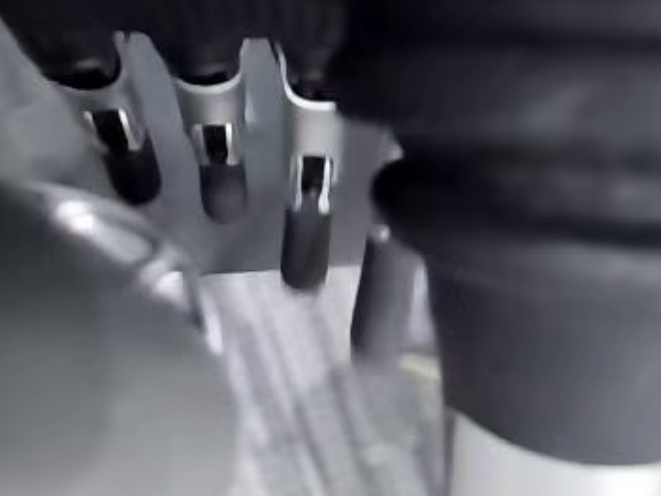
Give the 3D distance separating the spot at (660, 40) and the spot at (466, 342). (in mm) Digits only. Answer: 35
Which is closer: the spot at (660, 40), the spot at (556, 466)? Answer: spot at (660, 40)
Tell me if the spot at (496, 478) is farther away than the spot at (326, 464). Answer: no
If you measured from the camera, would the spot at (23, 389) or the spot at (466, 342) be closer? Answer: spot at (466, 342)
How far away from the viewer does the spot at (275, 19) sit? (in mm) Digits only. Answer: 65
